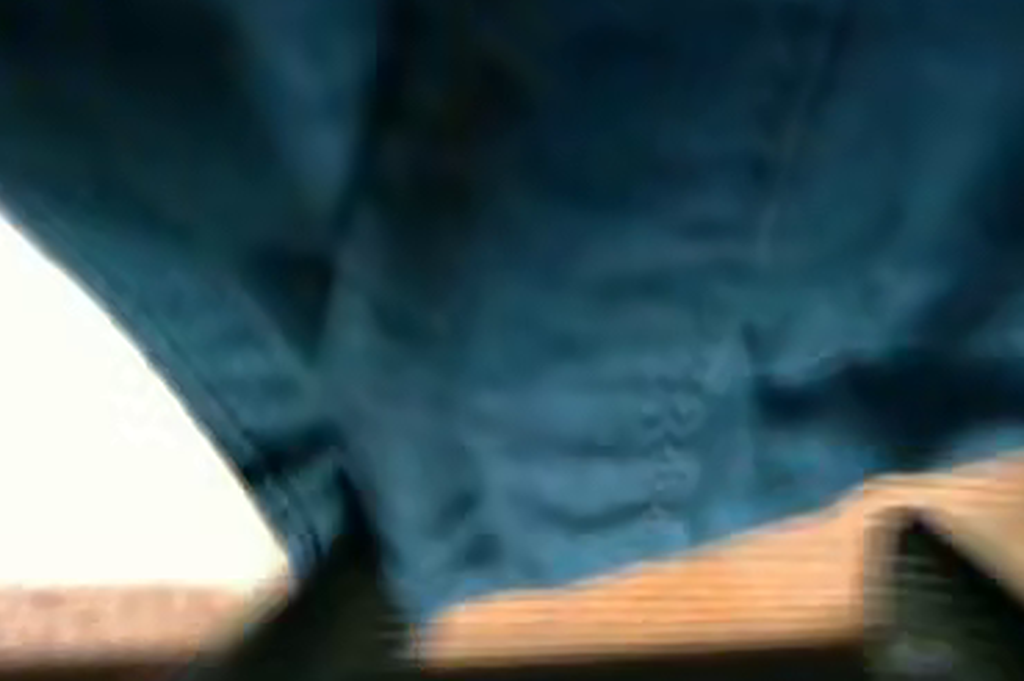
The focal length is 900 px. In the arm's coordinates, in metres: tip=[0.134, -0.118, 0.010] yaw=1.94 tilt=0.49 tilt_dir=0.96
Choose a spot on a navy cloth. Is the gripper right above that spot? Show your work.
Navy cloth: at (676, 128)
Where the gripper would land: (603, 425)
Offset right in the image ≈ 0.010 m
Offset up in the image ≈ 0.037 m
Image right, in the arm's axes = (cos(yaw), sin(yaw)) = (cos(1.94), sin(1.94)) = (-0.361, 0.933)
Image up, in the arm's axes = (-sin(yaw), cos(yaw)) = (-0.933, -0.361)
Move = offset right · image right + offset up · image up = 0.010 · (-0.361, 0.933) + 0.037 · (-0.933, -0.361) = (-0.038, -0.004) m
Goal = tip + move = (0.134, -0.118) + (-0.038, -0.004) = (0.096, -0.122) m
Distance to move = √((-0.038)² + (-0.004)²) = 0.038 m
Lined up (within 0.02 m)? 0.038 ≥ 0.02, so no
